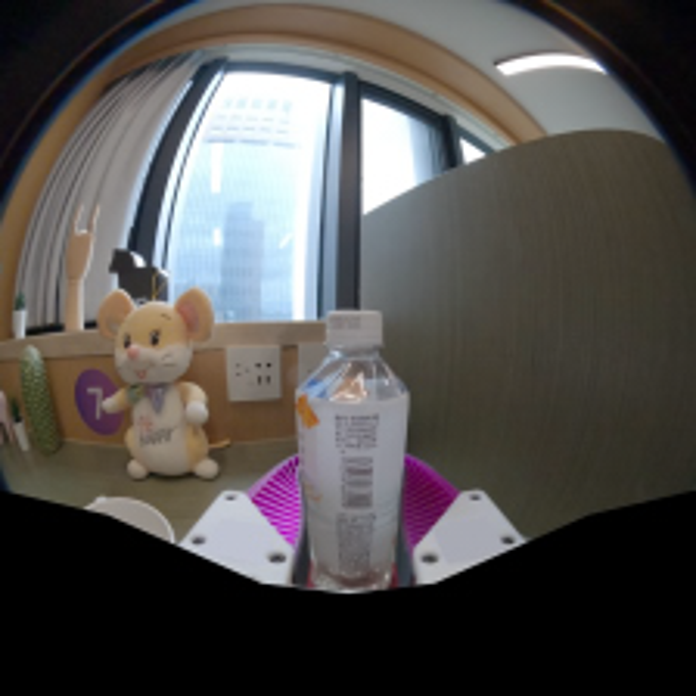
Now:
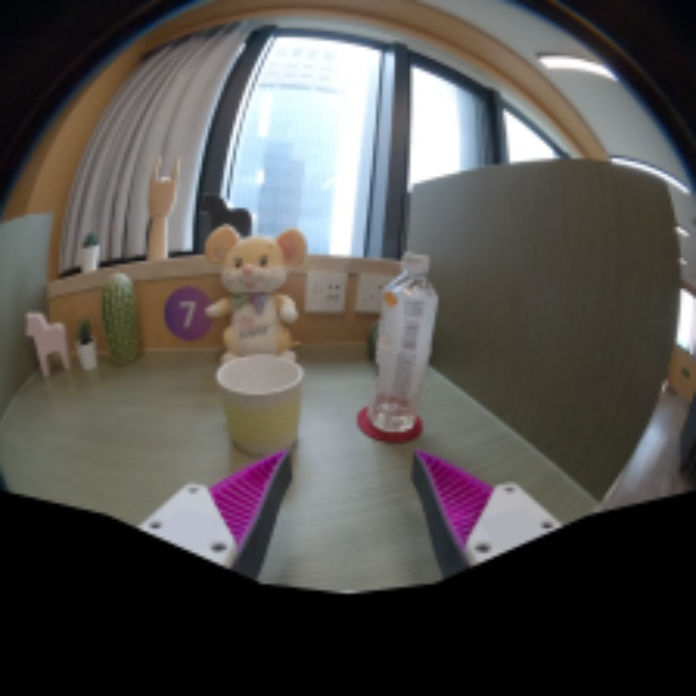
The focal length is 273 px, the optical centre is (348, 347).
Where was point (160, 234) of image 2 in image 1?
[75, 299]
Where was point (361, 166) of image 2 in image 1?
[310, 213]
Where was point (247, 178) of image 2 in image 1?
[184, 233]
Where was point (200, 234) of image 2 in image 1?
hidden
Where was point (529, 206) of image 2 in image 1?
[543, 209]
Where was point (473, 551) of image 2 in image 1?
on the gripper
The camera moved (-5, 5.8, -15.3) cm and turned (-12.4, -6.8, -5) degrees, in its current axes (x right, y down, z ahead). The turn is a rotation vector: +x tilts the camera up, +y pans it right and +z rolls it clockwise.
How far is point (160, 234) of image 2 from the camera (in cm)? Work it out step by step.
Same point in image 1: (75, 299)
Lens distortion: too large to triangulate
Depth ≈ 49.2 cm
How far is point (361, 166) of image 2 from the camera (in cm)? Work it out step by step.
Same point in image 1: (310, 213)
Lens distortion: too large to triangulate
Depth ≈ 109.1 cm
